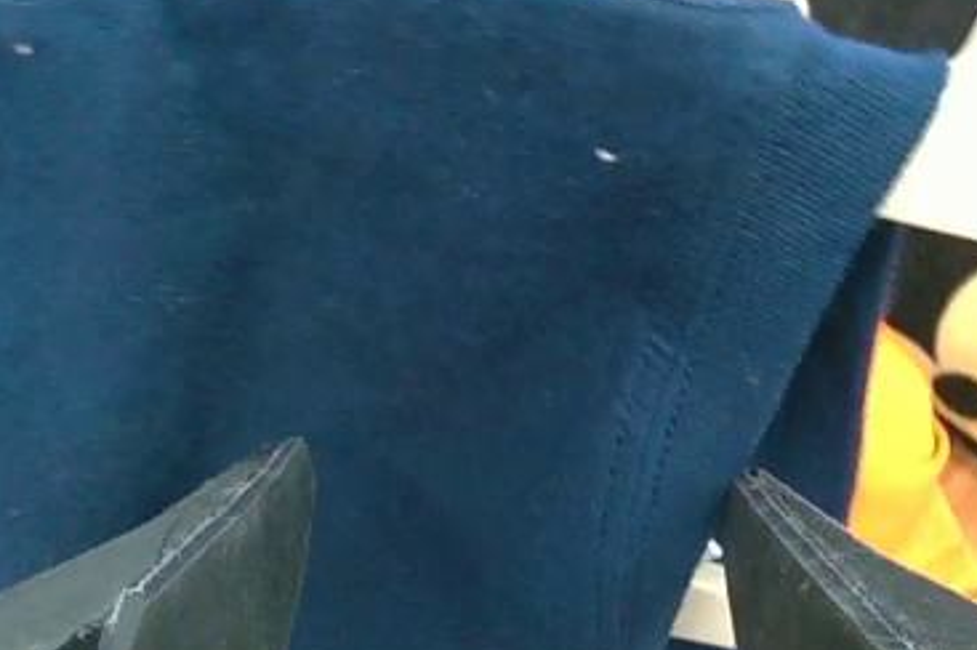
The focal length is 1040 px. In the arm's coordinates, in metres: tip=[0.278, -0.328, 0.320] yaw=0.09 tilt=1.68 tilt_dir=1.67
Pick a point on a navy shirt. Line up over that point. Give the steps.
Navy shirt: pixel (33, 233)
Spot straight below the gripper: (514, 485)
Gap right in the image ≈ -0.066 m
Gap up in the image ≈ 0.014 m
Image right, in the arm's axes = (cos(yaw), sin(yaw)) = (cos(0.09), sin(0.09)) = (0.996, 0.090)
Image up, in the arm's axes = (-sin(yaw), cos(yaw)) = (-0.090, 0.996)
Move = gap right · image right + gap up · image up = -0.066 · (0.996, 0.090) + 0.014 · (-0.090, 0.996) = (-0.067, 0.008) m
Target = tip + move = (0.278, -0.328) + (-0.067, 0.008) = (0.211, -0.320) m
Length of the move = √((-0.067)² + 0.008²) = 0.067 m
Lined up already (within 0.02 m)? 0.067 ≥ 0.02, so no
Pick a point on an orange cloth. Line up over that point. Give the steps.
Orange cloth: pixel (903, 512)
Spot straight below the gripper: (514, 485)
Gap right in the image ≈ 0.124 m
Gap up in the image ≈ 0.105 m, after correcting for the viewing angle (in raw pixels, the point is below the landing spot)
Image right, in the arm's axes = (cos(yaw), sin(yaw)) = (cos(0.09), sin(0.09)) = (0.996, 0.090)
Image up, in the arm's axes = (-sin(yaw), cos(yaw)) = (-0.090, 0.996)
Move = gap right · image right + gap up · image up = 0.124 · (0.996, 0.090) + 0.105 · (-0.090, 0.996) = (0.114, 0.116) m
Target = tip + move = (0.278, -0.328) + (0.114, 0.116) = (0.392, -0.212) m
Length of the move = √(0.114² + 0.116²) = 0.163 m
Lined up already (within 0.02 m)? 0.163 ≥ 0.02, so no
